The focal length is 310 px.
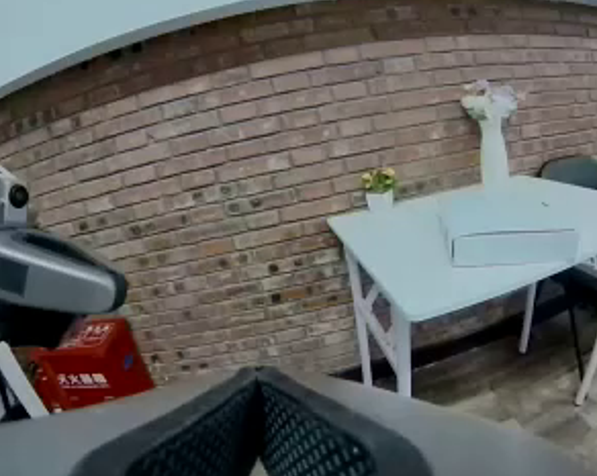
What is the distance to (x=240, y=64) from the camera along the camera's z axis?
881 mm

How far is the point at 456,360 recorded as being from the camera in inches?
51.35

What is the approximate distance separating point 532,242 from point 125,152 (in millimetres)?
1125

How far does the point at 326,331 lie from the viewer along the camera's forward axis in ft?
3.959

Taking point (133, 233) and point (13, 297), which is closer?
point (13, 297)

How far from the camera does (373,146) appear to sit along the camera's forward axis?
101.2 cm

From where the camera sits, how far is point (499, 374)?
1.174 metres

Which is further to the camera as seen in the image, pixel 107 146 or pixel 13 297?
pixel 107 146

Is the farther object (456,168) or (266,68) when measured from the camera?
(456,168)

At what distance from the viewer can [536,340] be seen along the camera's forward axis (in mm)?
1265

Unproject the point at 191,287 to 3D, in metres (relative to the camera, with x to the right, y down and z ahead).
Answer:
(-0.389, 0.183, 1.080)

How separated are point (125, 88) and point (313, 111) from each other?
62.7cm

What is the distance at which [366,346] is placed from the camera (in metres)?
1.083

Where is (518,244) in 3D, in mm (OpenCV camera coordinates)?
(412, 15, 528)

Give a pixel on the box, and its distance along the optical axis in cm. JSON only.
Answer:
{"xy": [512, 242], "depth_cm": 53.1}

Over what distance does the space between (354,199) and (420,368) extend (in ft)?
2.771

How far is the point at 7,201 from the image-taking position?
170 millimetres

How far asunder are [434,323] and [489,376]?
0.338 m
